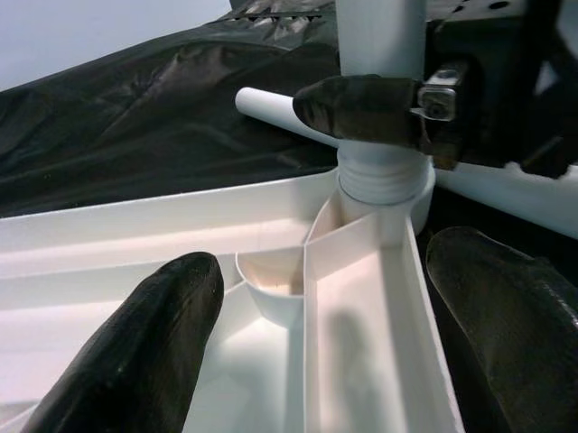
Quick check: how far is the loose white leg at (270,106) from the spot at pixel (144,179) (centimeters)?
Just about 11.5 centimeters.

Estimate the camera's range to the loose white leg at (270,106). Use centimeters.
About 29.7 centimeters.

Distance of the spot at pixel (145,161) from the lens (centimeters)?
30.3 centimeters or so.

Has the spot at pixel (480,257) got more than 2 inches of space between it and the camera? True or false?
True

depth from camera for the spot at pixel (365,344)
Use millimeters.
Looks like 166 millimeters.

